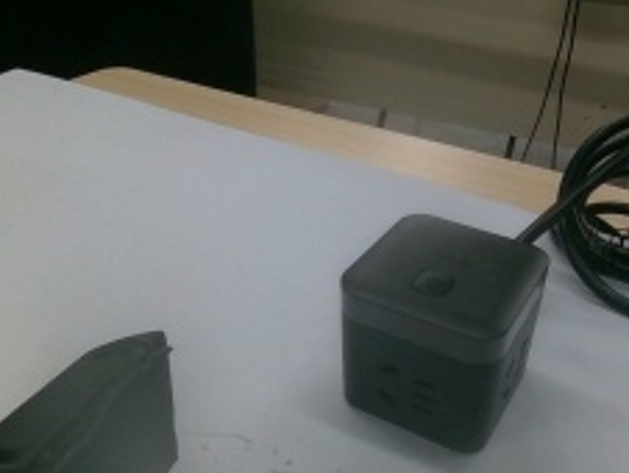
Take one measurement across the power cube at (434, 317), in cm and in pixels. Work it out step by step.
Real span ≈ 7.7 cm
Endpoints: (403, 427), (461, 226)
Apparent span = √((461 - 403)² + (427 - 226)²) = 209 px
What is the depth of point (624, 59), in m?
1.27
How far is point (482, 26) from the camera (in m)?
1.36
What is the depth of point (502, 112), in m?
1.46
